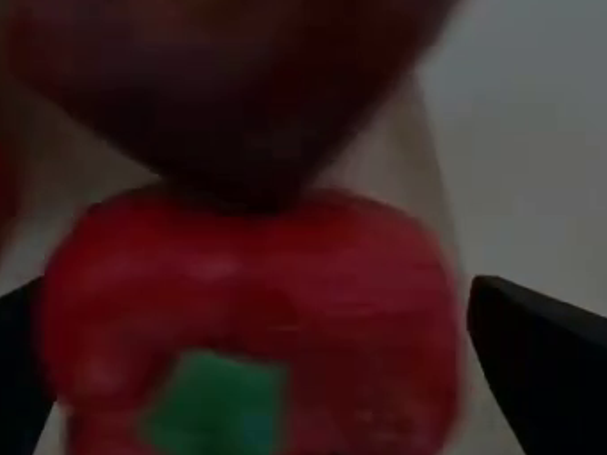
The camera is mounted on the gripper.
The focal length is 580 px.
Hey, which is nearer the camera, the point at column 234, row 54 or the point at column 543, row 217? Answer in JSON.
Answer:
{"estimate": "point at column 234, row 54"}
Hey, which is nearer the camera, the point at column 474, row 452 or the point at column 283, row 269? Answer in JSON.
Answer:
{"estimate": "point at column 283, row 269"}
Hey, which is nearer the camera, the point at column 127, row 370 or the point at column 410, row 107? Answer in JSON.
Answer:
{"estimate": "point at column 127, row 370"}
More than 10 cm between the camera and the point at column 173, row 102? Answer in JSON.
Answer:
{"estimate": false}
